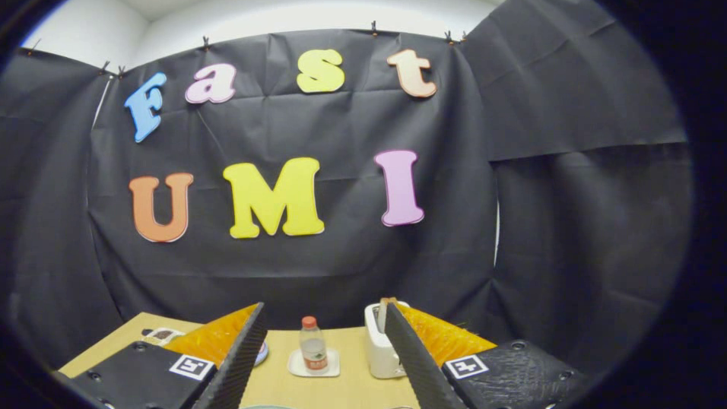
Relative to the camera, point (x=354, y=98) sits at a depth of 77.6 cm.
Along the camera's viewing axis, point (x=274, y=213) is 74.7 cm out.
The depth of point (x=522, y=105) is 61.2 cm.
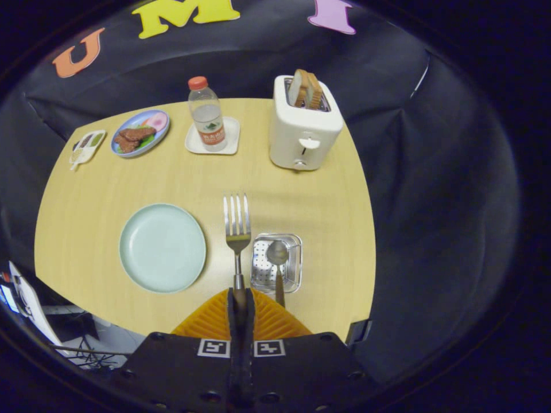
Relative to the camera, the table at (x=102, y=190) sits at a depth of 33.4 cm.
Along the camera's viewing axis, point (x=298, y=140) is 30.7 cm out.
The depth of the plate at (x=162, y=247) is 31.6 cm.
